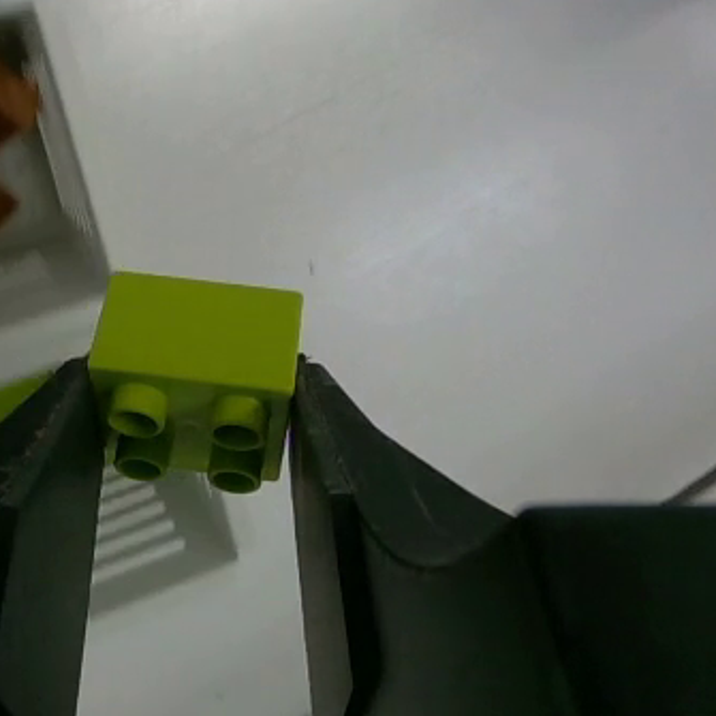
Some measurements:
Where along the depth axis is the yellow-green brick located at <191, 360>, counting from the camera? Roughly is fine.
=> about 5 in
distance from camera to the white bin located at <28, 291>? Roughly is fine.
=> about 9 in
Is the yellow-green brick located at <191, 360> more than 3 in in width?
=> no
